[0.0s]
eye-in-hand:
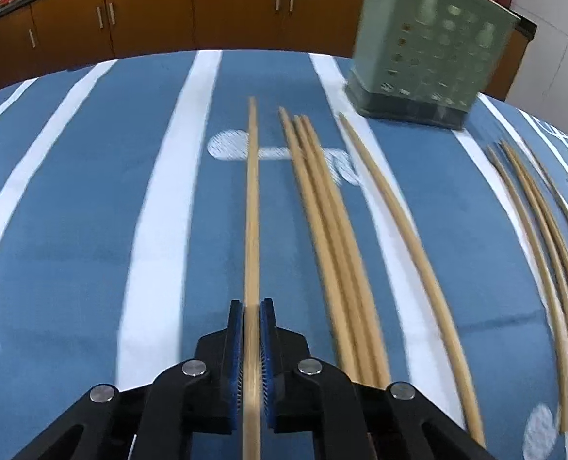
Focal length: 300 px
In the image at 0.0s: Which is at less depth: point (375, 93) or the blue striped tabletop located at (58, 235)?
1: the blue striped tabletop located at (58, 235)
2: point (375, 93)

1

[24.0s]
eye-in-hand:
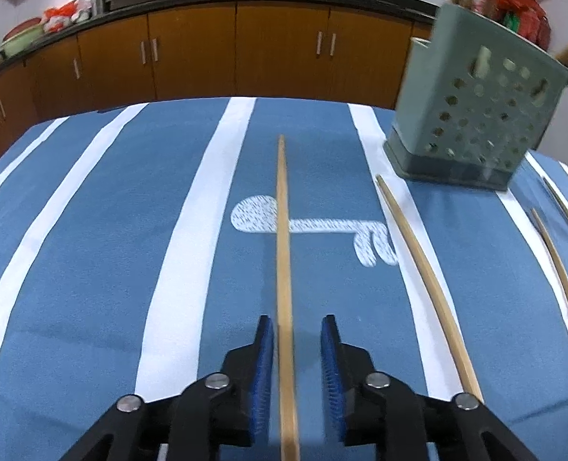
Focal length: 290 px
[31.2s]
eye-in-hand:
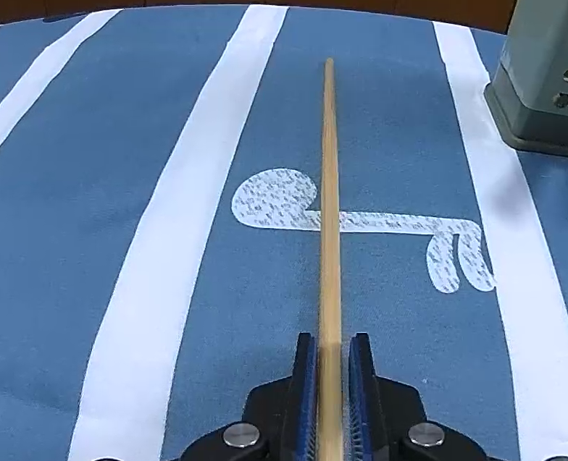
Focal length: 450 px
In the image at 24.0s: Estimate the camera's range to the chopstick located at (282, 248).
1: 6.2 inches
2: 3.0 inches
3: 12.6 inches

1

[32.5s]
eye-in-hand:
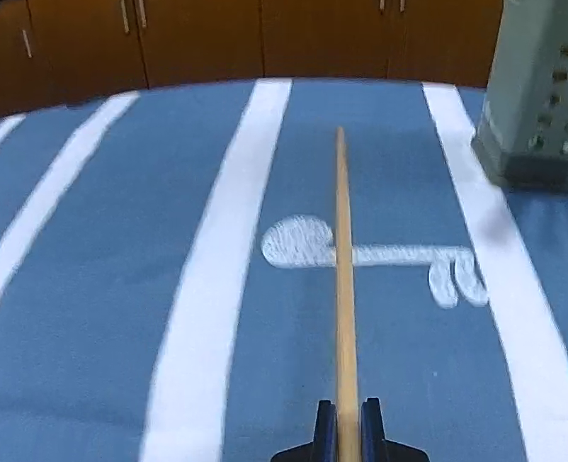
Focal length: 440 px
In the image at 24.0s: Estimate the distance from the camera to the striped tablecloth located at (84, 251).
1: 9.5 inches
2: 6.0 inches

2

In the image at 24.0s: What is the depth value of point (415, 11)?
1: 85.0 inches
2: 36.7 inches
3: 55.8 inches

2

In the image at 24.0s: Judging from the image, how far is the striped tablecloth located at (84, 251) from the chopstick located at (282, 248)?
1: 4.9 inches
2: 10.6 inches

1

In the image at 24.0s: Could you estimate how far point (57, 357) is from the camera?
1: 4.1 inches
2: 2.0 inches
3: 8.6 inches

1

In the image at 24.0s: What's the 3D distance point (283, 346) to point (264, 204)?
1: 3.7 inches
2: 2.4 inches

1

